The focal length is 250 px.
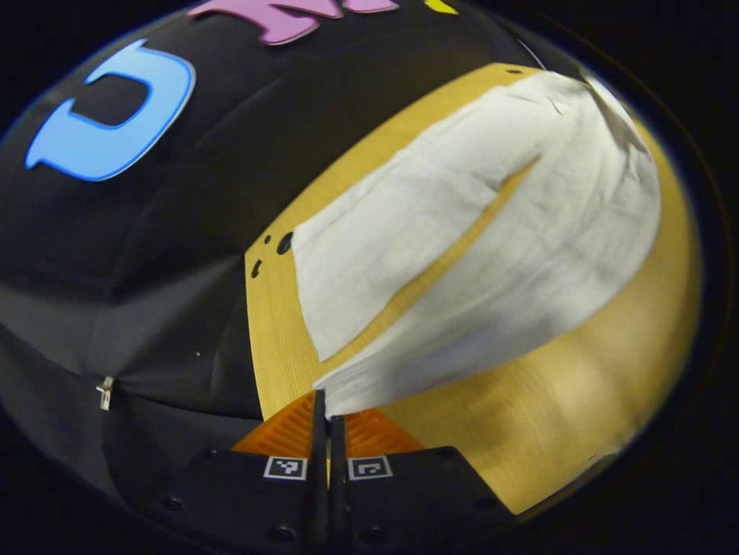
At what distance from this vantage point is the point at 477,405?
15.8 cm

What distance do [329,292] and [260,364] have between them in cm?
18.1

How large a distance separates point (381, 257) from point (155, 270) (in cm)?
51.7

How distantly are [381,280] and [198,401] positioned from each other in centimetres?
59.6

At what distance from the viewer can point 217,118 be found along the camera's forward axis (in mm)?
271

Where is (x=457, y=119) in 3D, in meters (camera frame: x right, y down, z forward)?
(0.170, -0.310, 0.329)

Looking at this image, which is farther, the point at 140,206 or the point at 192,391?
the point at 192,391

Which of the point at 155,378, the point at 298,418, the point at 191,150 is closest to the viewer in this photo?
the point at 298,418

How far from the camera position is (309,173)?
50.3 centimetres

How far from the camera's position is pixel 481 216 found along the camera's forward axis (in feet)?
0.796

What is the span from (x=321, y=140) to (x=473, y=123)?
0.311 m

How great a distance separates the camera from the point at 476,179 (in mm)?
264

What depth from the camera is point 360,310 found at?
0.276 m

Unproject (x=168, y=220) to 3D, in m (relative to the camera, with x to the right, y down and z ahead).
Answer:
(-0.395, -0.136, 0.361)

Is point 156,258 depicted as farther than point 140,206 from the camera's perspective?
Yes

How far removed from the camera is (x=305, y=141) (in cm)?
42.3

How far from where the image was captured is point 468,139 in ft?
0.977

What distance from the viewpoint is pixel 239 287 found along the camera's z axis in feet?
1.947

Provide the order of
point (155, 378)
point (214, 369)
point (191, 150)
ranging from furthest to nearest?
point (214, 369), point (155, 378), point (191, 150)

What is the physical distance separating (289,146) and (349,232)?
0.265 m

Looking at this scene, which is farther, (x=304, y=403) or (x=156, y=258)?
(x=156, y=258)

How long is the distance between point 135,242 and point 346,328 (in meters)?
0.478

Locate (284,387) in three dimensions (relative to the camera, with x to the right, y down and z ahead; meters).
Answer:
(-0.109, 0.168, 0.286)
